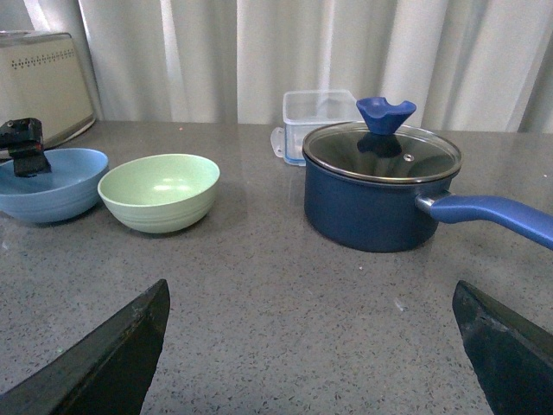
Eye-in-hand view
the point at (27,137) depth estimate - 404 millimeters
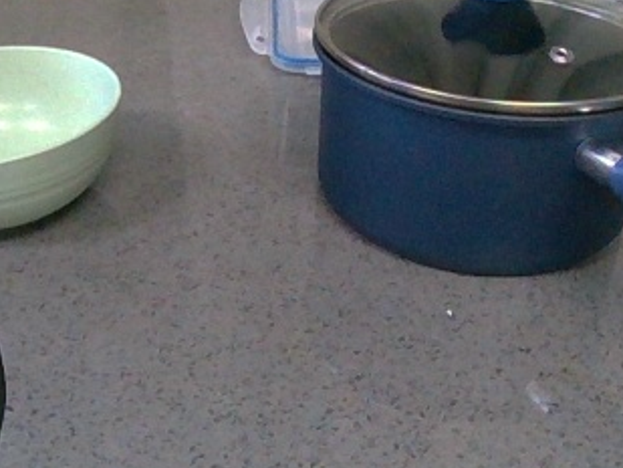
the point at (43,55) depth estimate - 433 millimeters
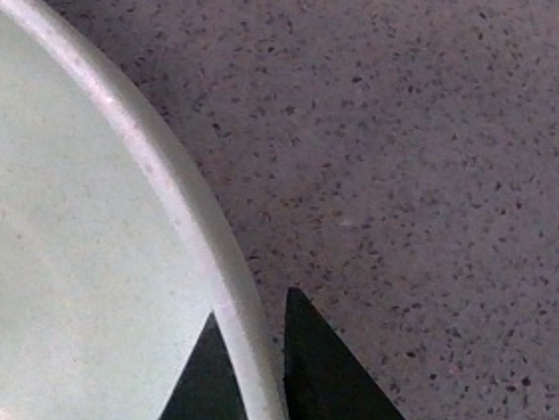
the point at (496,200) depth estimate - 273 millimeters
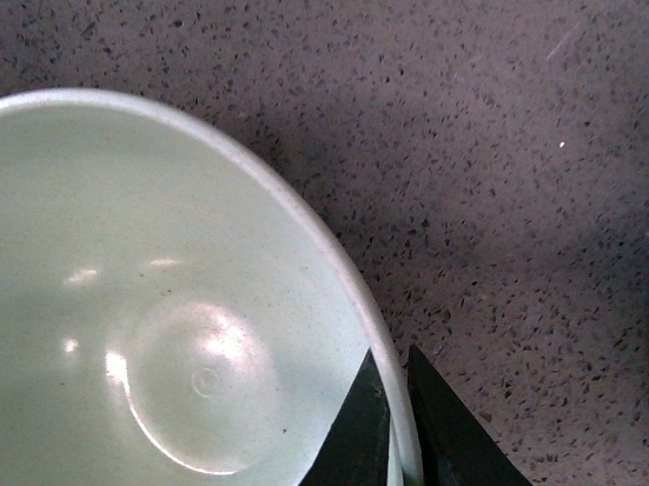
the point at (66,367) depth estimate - 137 millimeters
